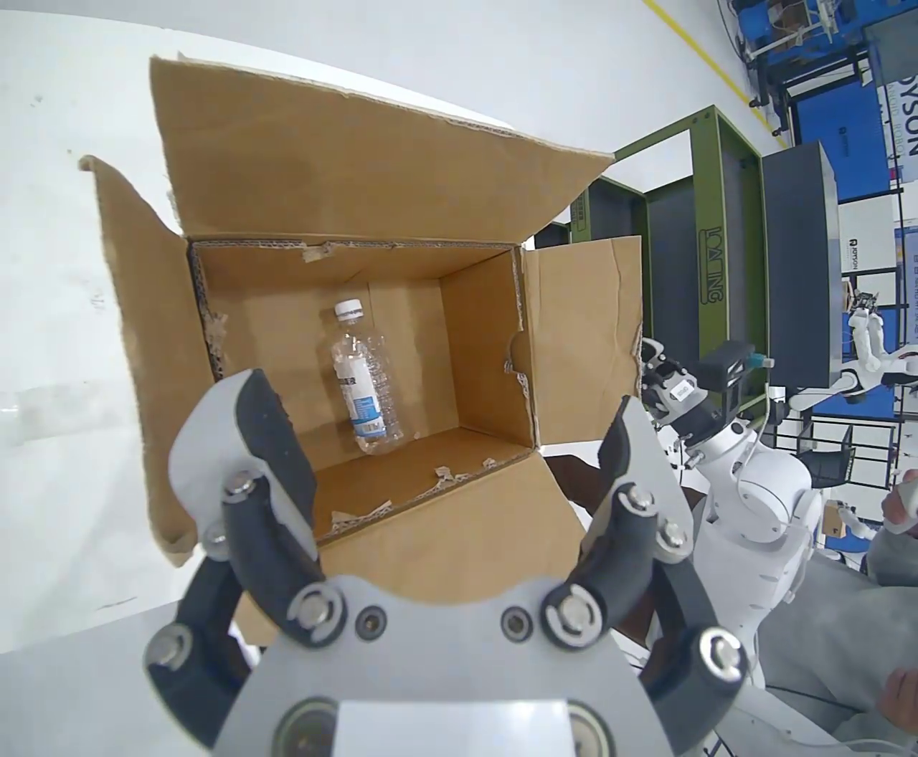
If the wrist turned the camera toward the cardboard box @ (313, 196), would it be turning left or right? left
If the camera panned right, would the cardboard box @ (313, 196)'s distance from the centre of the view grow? yes
